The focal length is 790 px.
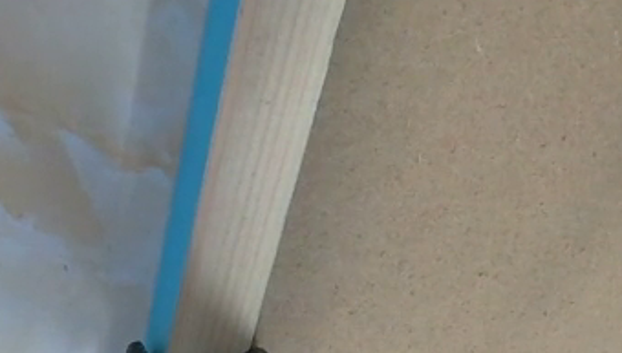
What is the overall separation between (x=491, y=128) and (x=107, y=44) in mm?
68

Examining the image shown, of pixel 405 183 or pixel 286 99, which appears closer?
pixel 286 99

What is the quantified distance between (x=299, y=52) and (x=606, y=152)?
66 millimetres

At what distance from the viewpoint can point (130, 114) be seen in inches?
5.17

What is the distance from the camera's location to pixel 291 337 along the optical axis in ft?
0.51

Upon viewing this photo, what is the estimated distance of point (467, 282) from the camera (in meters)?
0.16

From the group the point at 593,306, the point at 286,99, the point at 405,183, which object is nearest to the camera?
the point at 286,99

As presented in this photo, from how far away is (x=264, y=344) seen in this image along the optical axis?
0.509 ft

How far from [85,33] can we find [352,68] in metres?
0.04

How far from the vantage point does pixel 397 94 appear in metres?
0.14

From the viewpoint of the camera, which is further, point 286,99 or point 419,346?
point 419,346

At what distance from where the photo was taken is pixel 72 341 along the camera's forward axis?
5.83 inches

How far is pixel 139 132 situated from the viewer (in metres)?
0.13

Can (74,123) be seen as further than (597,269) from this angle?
No

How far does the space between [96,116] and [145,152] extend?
0.035 ft

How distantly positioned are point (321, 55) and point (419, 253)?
0.161ft

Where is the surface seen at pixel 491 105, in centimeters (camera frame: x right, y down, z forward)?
(3.0, -1.2, 14.3)

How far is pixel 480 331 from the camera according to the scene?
0.17m

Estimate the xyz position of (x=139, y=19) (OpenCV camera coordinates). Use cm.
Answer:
(-2.7, -2.5, 12.5)

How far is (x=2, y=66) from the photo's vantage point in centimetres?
12.2

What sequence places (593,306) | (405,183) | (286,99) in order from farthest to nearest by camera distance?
(593,306) > (405,183) > (286,99)

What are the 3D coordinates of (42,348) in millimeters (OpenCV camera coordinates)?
(-53, 33, 147)
